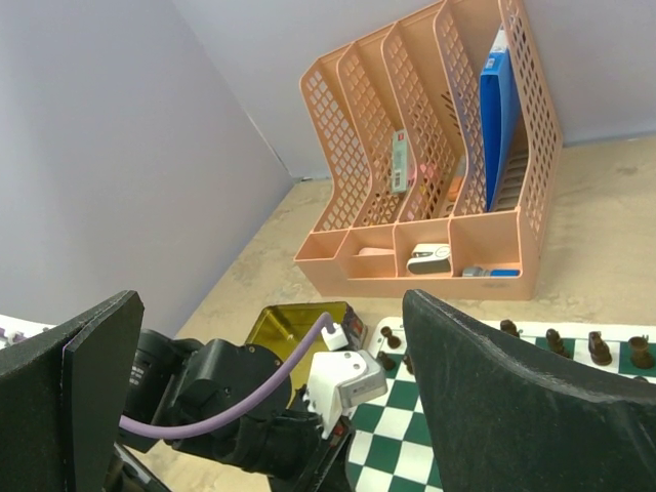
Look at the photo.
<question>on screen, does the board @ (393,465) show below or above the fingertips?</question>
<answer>Below</answer>
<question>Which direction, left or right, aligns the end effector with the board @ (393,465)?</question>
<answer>Right</answer>
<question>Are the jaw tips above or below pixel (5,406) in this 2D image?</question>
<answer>Above</answer>
